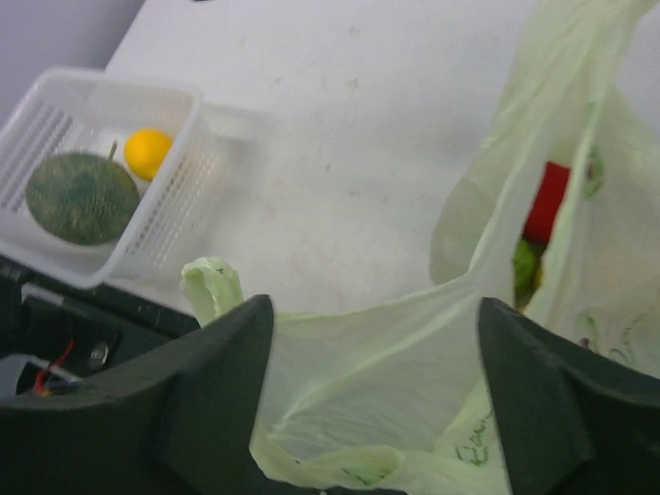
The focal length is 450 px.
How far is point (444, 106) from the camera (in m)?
0.53
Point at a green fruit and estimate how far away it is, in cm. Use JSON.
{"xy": [80, 193], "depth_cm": 52.3}
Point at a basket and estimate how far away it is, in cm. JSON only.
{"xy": [84, 107], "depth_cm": 68.6}
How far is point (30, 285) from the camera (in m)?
0.64
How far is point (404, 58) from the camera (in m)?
0.58
